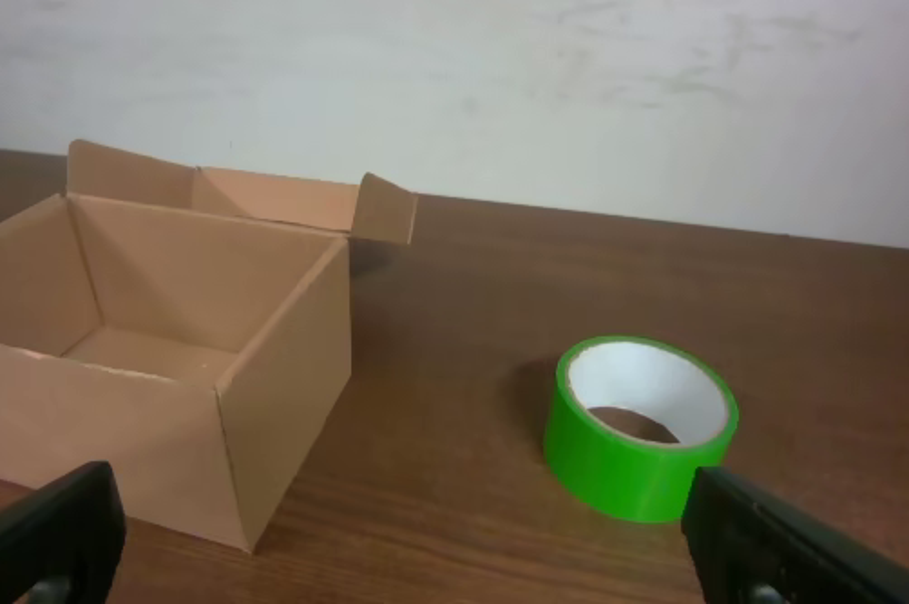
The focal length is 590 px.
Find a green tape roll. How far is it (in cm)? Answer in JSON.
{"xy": [627, 474], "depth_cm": 27.7}
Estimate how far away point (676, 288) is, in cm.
48.6
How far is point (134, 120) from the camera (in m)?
0.68
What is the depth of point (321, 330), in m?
0.31
